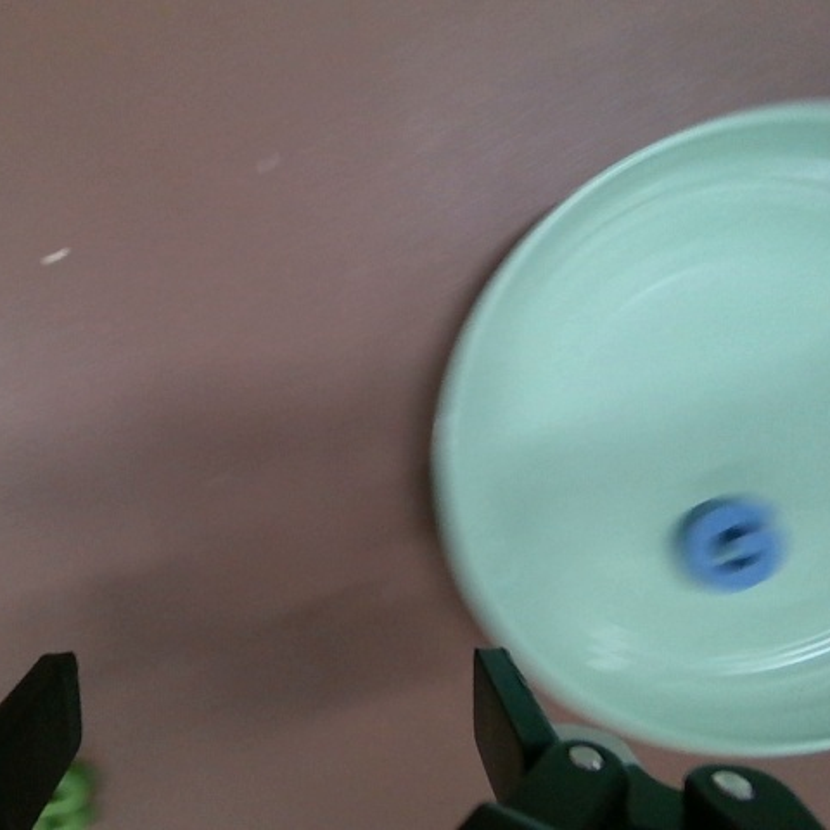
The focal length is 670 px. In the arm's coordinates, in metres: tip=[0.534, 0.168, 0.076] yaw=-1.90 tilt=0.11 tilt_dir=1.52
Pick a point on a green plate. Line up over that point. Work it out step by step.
Green plate: at (576, 398)
Going straight down, the gripper lands at: (311, 551)
Error right in the picture: about 0.090 m
Error up in the picture: about 0.055 m
Picture right, in the arm's axes = (cos(yaw), sin(yaw)) = (cos(-1.90), sin(-1.90)) = (-0.323, -0.946)
Picture up, in the arm's axes = (-sin(yaw), cos(yaw)) = (0.946, -0.323)
Move = error right * picture right + error up * picture up = 0.090 * (-0.323, -0.946) + 0.055 * (0.946, -0.323) = (0.023, -0.103) m
Goal = tip + move = (0.534, 0.168) + (0.023, -0.103) = (0.557, 0.065) m
Distance to move = sqrt(0.023^2 + (-0.103)^2) = 0.106 m
Lined up before moving (within 0.02 m)? 0.106 >= 0.02, so no
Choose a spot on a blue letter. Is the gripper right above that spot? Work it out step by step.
Blue letter: at (730, 543)
Going straight down, the gripper lands at: (311, 551)
Error right in the picture: about 0.142 m
Error up in the picture: about 0.006 m
Picture right, in the arm's axes = (cos(yaw), sin(yaw)) = (cos(-1.90), sin(-1.90)) = (-0.323, -0.946)
Picture up, in the arm's axes = (-sin(yaw), cos(yaw)) = (0.946, -0.323)
Move = error right * picture right + error up * picture up = 0.142 * (-0.323, -0.946) + 0.006 * (0.946, -0.323) = (-0.040, -0.136) m
Goal = tip + move = (0.534, 0.168) + (-0.040, -0.136) = (0.494, 0.032) m
Distance to move = sqrt((-0.040)^2 + (-0.136)^2) = 0.142 m
Lined up (within 0.02 m)? 0.142 >= 0.02, so no
